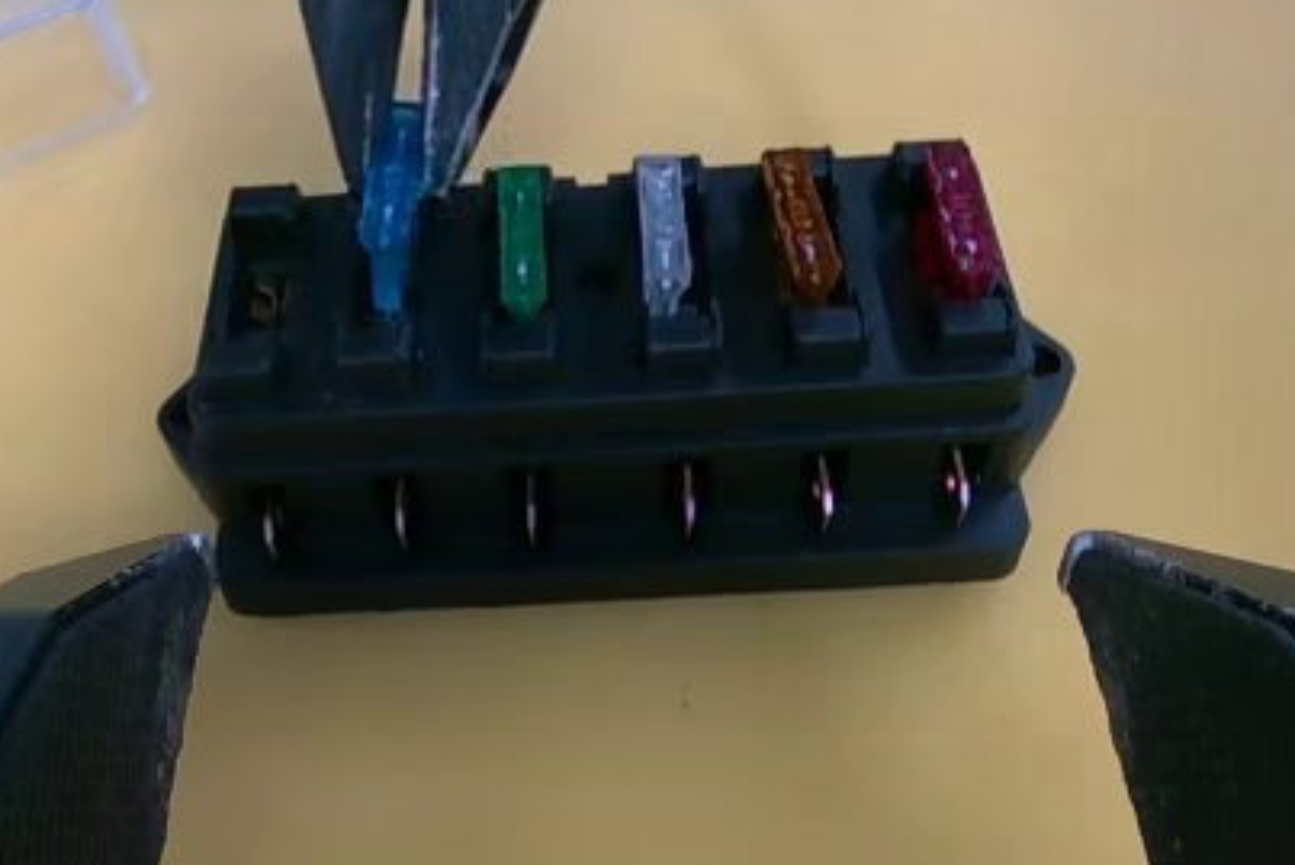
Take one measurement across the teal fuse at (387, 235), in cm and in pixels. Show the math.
True size: about 2.2 cm
Opposite edges: (379, 309), (402, 104)
Apparent size = sqrt((402 - 379)^2 + (309 - 104)^2) = 206 px
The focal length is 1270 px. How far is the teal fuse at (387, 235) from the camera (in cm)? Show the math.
Depth = focal length * true size / apparent size = 1270 * 2.2 / 206 = 13.6 cm
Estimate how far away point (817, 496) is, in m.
0.14
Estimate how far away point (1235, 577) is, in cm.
8.4
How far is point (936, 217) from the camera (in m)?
0.14
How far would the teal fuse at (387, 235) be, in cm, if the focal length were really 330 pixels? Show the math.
Depth = focal length * true size / apparent size = 330 * 2.2 / 206 = 3.5 cm
